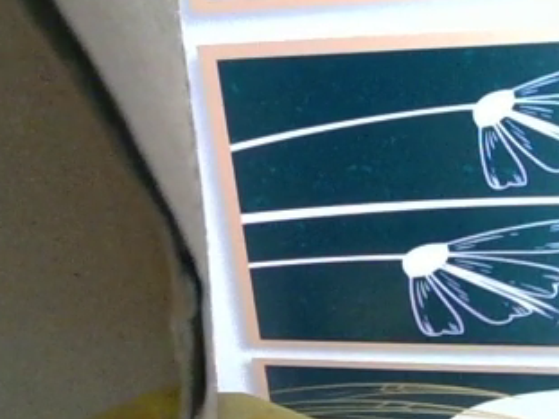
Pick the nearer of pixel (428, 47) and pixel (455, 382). Pixel (428, 47).
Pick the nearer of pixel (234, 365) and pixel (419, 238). Pixel (419, 238).
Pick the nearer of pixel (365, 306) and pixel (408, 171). Pixel (408, 171).
